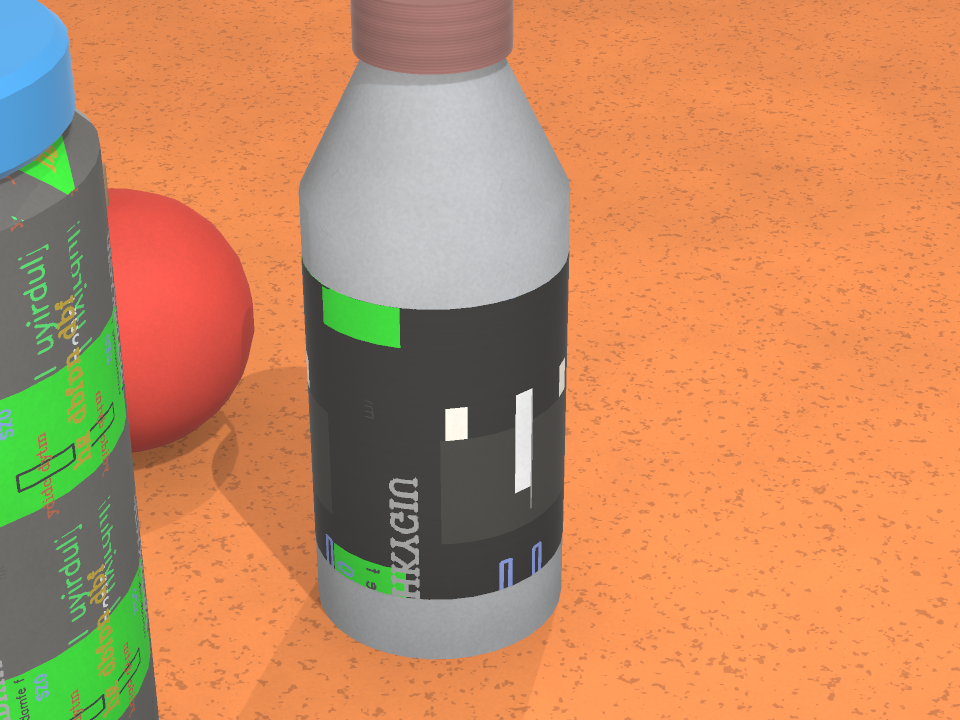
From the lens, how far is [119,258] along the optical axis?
439mm

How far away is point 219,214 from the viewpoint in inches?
23.30

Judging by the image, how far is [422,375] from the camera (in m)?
0.37

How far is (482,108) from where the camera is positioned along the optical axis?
357 mm

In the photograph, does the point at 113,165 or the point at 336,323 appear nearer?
the point at 336,323

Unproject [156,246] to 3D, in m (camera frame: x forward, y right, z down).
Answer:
(0.444, -0.073, -0.026)

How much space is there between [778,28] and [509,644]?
0.39 metres

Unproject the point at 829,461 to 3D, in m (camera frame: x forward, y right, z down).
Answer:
(0.468, 0.083, 0.024)

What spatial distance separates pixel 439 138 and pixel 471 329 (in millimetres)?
36

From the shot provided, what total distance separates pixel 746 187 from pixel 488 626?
0.25 metres

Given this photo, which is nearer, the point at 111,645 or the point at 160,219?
the point at 111,645

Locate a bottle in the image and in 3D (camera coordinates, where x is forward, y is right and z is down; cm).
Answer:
(436, 337), at (36.5, -0.8, -0.4)

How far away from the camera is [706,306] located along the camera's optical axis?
1.767ft

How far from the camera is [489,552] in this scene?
0.39 metres

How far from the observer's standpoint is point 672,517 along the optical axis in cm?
44.7

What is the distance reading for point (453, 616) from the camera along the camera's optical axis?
0.40m

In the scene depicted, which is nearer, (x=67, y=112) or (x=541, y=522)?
(x=67, y=112)

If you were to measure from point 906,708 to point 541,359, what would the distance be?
10.0cm
